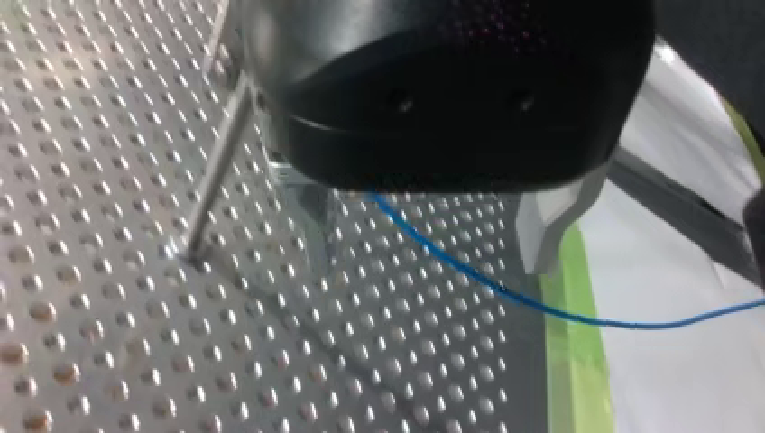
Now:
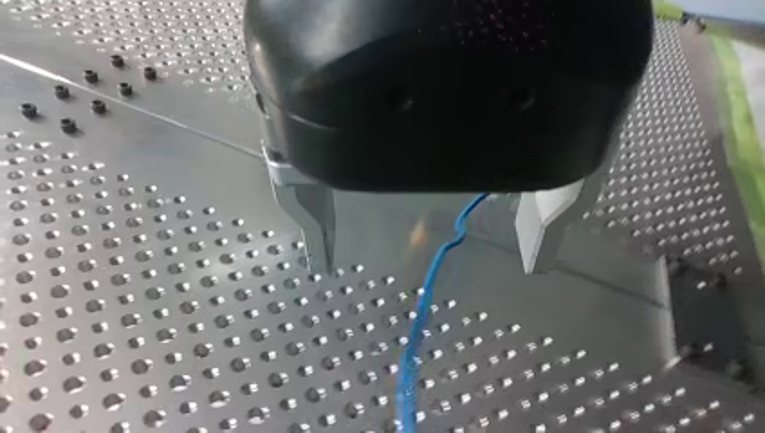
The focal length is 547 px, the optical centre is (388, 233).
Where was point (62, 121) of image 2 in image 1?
out of view
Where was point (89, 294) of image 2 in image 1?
out of view
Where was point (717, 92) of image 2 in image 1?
out of view
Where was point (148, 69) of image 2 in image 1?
out of view
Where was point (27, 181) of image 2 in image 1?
out of view
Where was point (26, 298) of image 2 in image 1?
out of view
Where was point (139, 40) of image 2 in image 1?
out of view
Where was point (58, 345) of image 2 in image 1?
out of view
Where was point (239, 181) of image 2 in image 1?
out of view
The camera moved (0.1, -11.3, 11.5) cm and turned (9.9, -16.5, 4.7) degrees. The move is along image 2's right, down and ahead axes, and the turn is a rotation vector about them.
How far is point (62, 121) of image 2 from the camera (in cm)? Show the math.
Same point in image 1: out of view, so can't triangulate
Depth ≈ 37.0 cm
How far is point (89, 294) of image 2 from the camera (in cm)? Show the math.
Same point in image 1: out of view, so can't triangulate
Depth ≈ 28.2 cm
